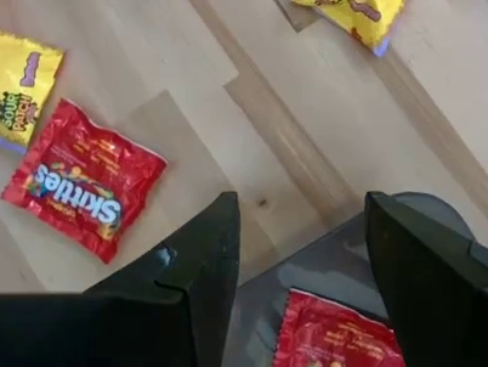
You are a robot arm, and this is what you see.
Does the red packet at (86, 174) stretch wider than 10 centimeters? No
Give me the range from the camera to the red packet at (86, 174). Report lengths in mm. 239 millimeters
